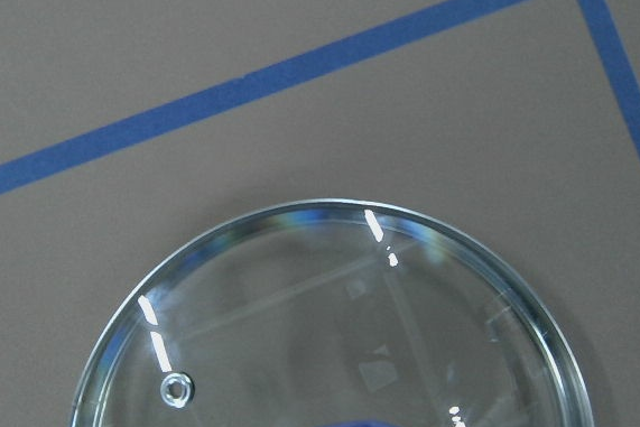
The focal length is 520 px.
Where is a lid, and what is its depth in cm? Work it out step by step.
Location: (313, 315)
Edge pixels: (99, 341), (564, 341)
Apparent size = 564 − 99 = 465 px
Real size ≈ 16.8 cm
Depth = focal length × real size ÷ apparent size = 520 × 16.8 ÷ 465 = 18.8 cm
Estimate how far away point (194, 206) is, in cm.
18.9
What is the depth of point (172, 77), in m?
0.189
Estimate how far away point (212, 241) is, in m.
0.186
